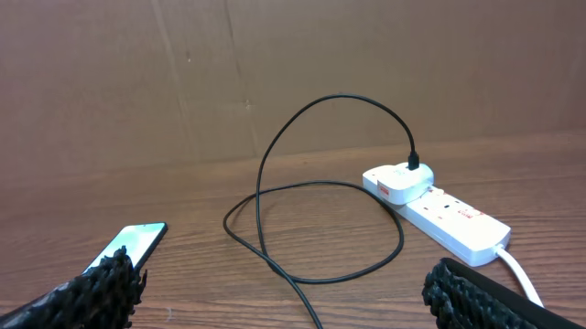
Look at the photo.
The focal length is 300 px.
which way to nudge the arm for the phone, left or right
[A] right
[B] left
B
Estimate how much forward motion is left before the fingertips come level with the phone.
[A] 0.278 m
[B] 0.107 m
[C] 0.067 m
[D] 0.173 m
A
